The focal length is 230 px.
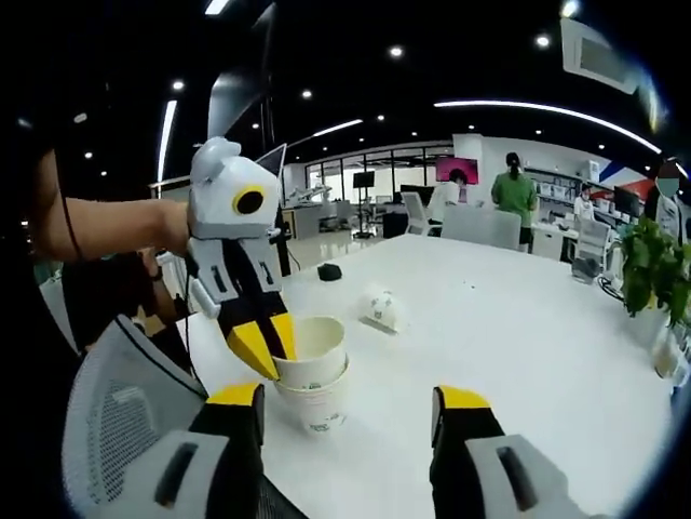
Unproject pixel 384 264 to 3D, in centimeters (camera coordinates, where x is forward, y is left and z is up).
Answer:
(76.6, -13.2, 4.9)

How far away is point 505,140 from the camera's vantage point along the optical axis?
3329 mm

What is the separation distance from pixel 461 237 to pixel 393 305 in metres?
0.90

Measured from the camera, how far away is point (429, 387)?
26.4 cm

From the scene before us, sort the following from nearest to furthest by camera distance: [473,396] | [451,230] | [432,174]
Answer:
[473,396] → [451,230] → [432,174]

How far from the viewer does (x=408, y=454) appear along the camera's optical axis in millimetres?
177

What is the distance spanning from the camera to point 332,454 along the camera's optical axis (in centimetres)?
18.5

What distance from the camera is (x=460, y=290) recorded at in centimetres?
53.6

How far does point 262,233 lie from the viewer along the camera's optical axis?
20.5 cm

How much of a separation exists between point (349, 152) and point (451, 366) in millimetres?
6144

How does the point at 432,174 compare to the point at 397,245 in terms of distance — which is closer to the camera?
the point at 397,245

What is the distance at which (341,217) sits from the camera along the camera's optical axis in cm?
537.4

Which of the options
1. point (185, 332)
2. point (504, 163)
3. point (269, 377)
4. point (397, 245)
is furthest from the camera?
point (504, 163)

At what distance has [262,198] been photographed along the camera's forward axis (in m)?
0.17

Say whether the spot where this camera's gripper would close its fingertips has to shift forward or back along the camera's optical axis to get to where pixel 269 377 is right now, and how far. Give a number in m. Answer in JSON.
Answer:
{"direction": "forward", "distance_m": 0.023}

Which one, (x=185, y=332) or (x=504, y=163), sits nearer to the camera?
(x=185, y=332)

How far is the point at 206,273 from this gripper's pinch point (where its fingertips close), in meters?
0.14

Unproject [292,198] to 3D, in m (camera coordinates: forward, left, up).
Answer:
(5.203, 1.311, 1.958)

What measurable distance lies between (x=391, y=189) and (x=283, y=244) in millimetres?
5330

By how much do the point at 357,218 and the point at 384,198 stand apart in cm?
84.0

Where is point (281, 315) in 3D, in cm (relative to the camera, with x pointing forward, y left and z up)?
(17.9, 5.2, -2.9)

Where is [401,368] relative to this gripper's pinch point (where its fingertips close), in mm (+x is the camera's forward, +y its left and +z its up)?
(179, -69, -74)

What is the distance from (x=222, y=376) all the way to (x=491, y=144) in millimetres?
5626

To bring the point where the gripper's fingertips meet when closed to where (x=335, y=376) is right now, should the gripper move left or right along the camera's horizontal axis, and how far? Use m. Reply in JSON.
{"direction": "left", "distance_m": 0.019}

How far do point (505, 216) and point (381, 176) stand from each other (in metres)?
5.12

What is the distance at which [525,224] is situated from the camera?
1.77m
